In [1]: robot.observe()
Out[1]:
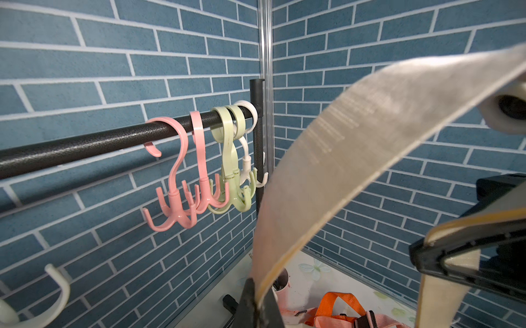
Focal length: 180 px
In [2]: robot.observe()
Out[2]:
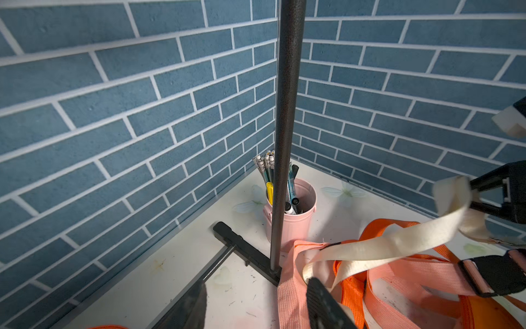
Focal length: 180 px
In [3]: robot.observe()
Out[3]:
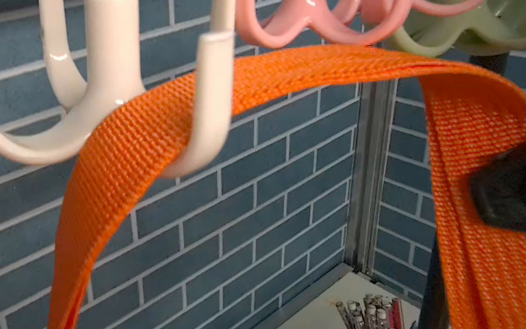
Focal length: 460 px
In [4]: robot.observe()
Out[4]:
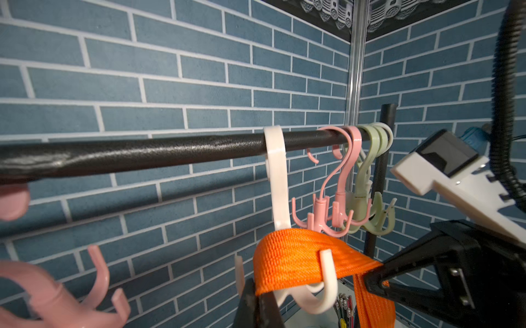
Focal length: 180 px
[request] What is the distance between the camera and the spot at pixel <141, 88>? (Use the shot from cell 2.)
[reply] About 0.292 m
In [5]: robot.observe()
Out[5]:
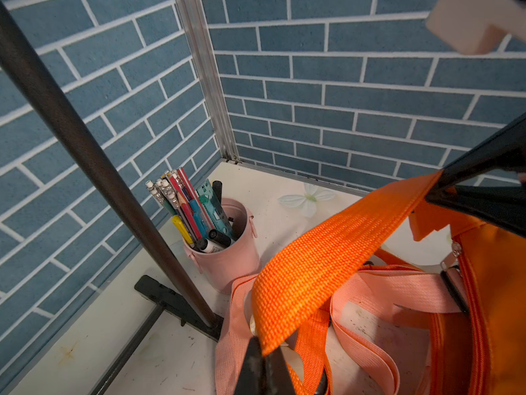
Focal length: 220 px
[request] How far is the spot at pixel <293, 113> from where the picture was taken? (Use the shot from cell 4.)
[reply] About 0.505 m
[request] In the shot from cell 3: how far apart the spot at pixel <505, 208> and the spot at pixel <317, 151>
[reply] About 0.536 m
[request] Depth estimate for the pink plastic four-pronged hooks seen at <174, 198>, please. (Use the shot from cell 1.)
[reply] About 0.207 m
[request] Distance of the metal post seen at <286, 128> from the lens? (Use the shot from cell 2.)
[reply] About 0.165 m
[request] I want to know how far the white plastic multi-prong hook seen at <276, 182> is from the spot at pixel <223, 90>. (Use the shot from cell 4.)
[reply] About 0.305 m
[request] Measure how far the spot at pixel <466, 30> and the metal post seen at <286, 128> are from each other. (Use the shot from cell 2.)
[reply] About 0.388 m
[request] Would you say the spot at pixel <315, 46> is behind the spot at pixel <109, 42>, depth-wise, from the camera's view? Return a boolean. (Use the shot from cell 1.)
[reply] True
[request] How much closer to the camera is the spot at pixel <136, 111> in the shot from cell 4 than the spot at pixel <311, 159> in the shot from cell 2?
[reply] 0.340 m
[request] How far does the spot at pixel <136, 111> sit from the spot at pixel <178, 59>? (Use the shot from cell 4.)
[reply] About 0.110 m
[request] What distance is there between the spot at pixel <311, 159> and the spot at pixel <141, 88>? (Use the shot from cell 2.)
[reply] About 0.508 m
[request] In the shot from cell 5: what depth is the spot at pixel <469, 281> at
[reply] About 0.200 m
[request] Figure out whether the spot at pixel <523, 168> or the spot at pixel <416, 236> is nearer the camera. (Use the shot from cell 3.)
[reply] The spot at pixel <523, 168>
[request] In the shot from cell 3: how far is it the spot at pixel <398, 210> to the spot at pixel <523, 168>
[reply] About 0.638 m
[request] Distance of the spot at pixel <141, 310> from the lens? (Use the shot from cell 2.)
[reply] About 0.294 m
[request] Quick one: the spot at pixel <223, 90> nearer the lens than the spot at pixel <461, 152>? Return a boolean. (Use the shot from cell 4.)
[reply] False
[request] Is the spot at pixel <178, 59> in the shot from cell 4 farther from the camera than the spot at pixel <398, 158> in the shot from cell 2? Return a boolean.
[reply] False
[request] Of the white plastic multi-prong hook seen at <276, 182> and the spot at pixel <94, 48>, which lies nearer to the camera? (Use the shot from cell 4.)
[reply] The white plastic multi-prong hook seen at <276, 182>
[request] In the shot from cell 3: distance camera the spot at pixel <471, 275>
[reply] About 0.188 m
